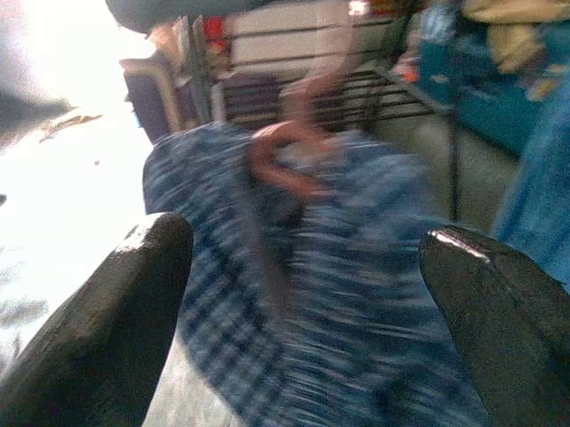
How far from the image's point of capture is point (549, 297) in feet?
0.20

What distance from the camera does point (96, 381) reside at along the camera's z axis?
56mm

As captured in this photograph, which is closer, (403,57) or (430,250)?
(430,250)

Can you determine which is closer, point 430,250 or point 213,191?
point 430,250

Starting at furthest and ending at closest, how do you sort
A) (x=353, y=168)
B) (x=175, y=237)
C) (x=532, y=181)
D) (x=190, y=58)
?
(x=190, y=58)
(x=532, y=181)
(x=353, y=168)
(x=175, y=237)

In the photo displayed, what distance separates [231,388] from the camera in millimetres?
245

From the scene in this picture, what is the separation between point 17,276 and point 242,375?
1.15 m

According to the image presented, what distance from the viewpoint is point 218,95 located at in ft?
2.58

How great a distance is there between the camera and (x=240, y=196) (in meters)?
0.19

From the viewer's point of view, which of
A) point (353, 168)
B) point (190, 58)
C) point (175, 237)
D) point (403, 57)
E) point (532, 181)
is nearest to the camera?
point (175, 237)

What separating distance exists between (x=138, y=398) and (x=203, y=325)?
0.19 m

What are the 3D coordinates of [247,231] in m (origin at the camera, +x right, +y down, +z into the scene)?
(-0.020, 0.010, 0.185)

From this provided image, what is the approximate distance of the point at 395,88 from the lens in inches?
37.53

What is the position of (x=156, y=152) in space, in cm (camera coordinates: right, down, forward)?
(-8.3, -3.9, 22.8)

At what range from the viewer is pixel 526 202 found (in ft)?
1.14

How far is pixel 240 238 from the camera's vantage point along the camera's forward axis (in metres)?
0.19

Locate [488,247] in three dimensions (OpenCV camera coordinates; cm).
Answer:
(4.3, 0.7, 7.6)

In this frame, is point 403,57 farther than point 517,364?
Yes

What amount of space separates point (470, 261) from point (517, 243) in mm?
347

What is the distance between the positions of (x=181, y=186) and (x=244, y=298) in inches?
3.24

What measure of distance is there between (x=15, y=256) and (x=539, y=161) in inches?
55.03

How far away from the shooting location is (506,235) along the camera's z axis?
38.7cm

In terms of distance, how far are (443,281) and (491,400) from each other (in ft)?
0.09
